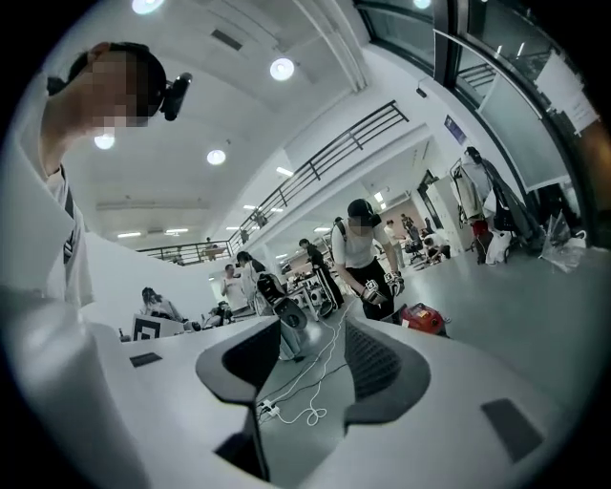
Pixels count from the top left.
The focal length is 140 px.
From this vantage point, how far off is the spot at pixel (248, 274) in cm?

176 cm

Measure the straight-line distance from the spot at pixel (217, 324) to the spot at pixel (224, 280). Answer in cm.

154 cm

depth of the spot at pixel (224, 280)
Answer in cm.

276 cm

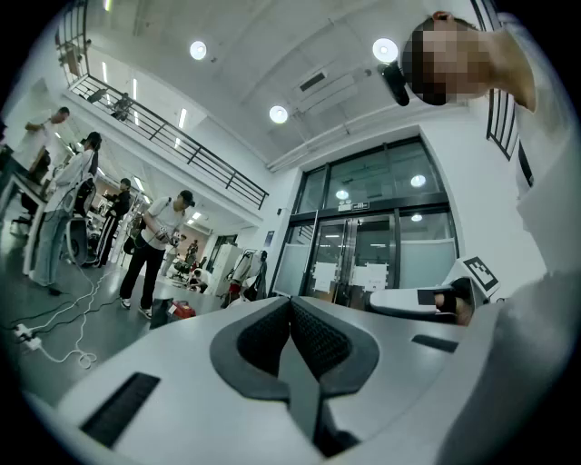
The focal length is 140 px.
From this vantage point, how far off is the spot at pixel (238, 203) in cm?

393 cm

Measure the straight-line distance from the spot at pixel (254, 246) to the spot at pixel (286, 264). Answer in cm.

125 cm

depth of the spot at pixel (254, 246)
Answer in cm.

414 cm

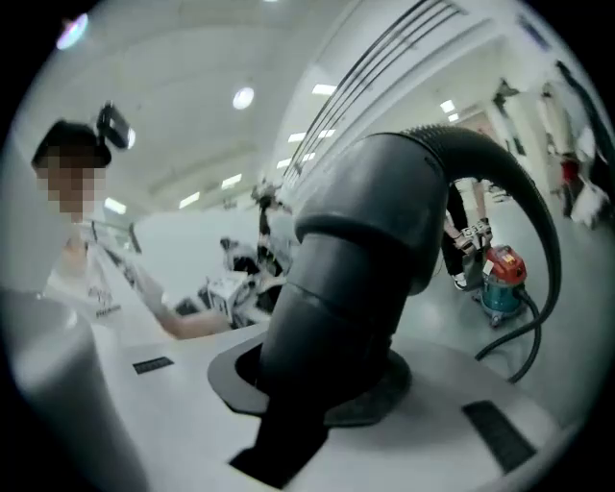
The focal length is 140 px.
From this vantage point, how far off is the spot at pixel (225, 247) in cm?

174 cm

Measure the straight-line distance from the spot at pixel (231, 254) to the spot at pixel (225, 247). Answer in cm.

19 cm

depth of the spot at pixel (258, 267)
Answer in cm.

177 cm

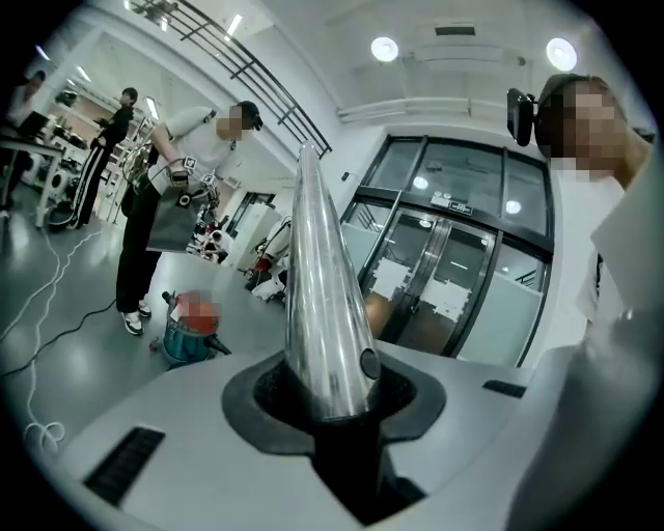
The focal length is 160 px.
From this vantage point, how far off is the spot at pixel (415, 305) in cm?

202 cm

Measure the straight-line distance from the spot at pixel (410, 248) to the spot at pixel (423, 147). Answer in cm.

244 cm

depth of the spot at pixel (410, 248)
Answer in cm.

231 cm

